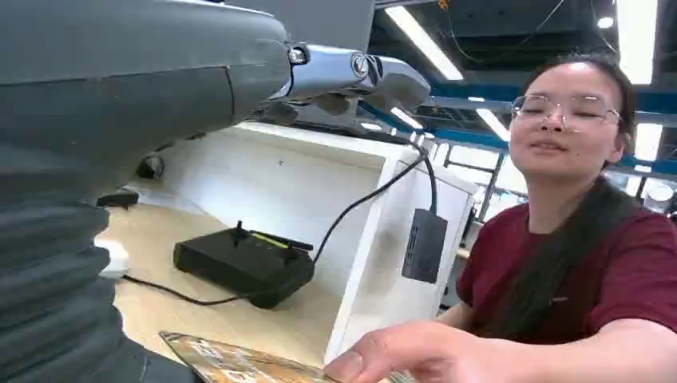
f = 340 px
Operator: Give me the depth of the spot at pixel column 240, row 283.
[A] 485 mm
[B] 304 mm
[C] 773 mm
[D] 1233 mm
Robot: A
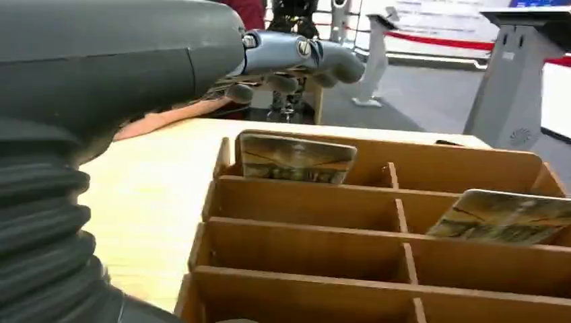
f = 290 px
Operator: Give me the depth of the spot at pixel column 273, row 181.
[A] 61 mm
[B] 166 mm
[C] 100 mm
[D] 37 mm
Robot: B
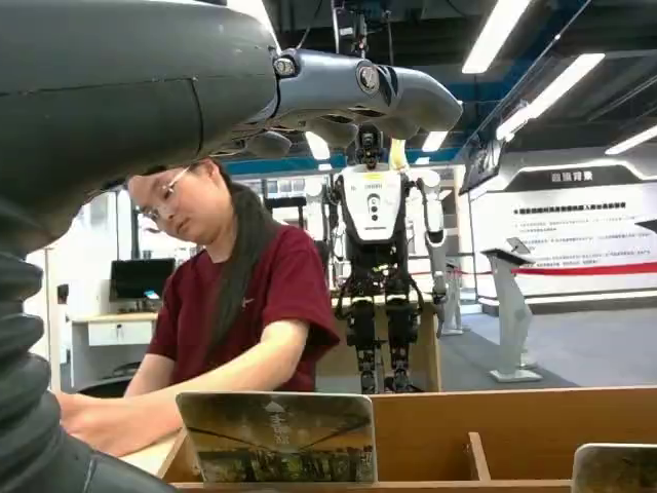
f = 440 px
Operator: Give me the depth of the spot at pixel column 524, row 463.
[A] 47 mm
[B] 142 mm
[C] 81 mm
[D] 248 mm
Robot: B
